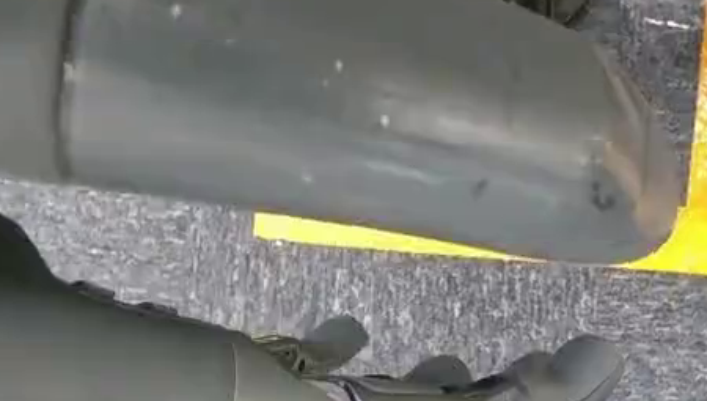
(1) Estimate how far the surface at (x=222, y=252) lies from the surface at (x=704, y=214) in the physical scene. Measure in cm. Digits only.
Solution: 55.2
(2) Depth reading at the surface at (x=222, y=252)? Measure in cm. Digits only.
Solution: 85.9
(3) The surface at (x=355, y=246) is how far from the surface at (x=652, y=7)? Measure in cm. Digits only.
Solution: 40.0
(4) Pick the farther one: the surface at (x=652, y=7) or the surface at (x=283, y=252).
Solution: surface at (x=283, y=252)
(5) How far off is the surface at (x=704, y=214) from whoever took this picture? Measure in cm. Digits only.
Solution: 59.7
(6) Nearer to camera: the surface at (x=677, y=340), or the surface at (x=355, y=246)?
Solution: surface at (x=677, y=340)
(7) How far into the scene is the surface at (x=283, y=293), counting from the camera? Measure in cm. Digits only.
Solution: 80.6
